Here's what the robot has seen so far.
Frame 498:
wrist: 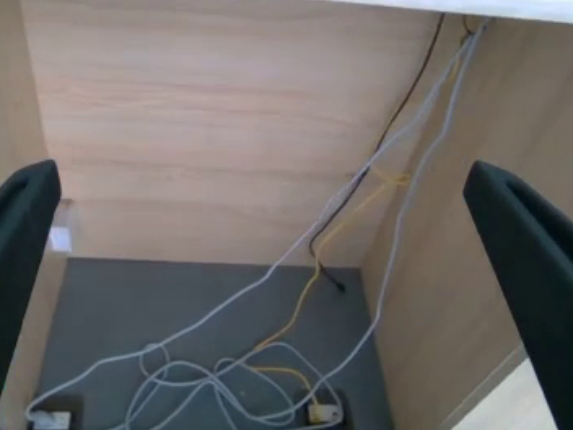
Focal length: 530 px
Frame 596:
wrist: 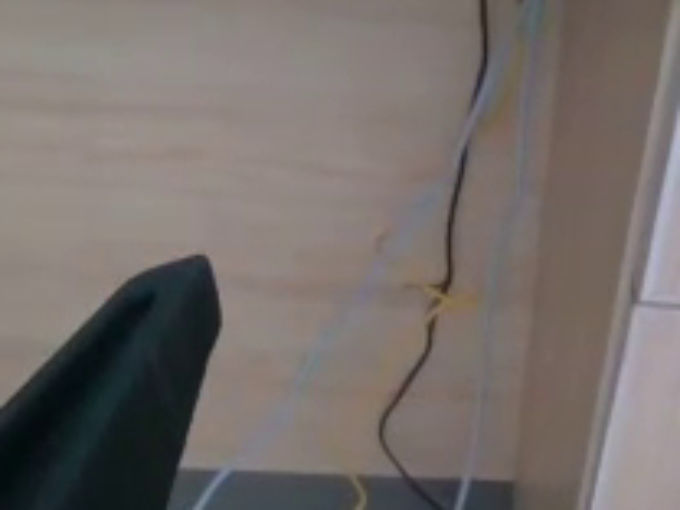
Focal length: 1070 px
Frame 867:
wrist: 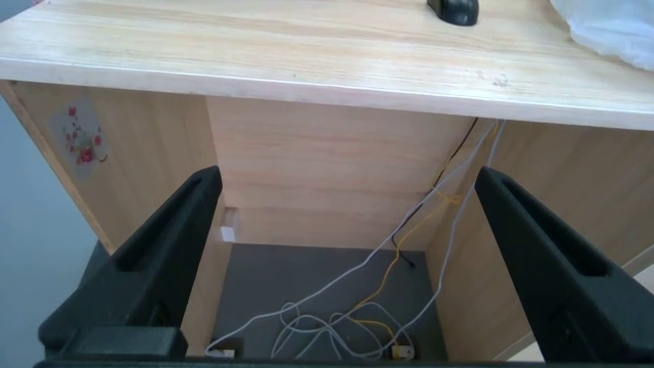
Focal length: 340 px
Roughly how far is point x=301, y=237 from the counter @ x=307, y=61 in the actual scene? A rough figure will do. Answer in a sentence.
The distance of point x=301, y=237 from the counter @ x=307, y=61 is about 921 mm.
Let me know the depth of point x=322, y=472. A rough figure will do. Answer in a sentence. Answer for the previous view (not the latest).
The depth of point x=322, y=472 is 1245 mm.
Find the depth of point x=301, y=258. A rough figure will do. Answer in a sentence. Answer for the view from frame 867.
The distance from the camera to point x=301, y=258 is 1170 mm.
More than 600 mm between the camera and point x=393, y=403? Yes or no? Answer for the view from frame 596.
Yes.
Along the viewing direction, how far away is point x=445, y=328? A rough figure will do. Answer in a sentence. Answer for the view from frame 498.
The depth of point x=445, y=328 is 953 mm.
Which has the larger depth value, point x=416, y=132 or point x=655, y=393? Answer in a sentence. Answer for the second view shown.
Looking at point x=416, y=132 and point x=655, y=393, the one further back is point x=416, y=132.
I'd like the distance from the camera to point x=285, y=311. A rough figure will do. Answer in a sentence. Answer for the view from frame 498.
Seen from the camera, point x=285, y=311 lies at a depth of 1213 mm.
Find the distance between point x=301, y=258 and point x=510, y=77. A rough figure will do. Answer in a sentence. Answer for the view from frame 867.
From point x=301, y=258 to point x=510, y=77 it is 948 mm.
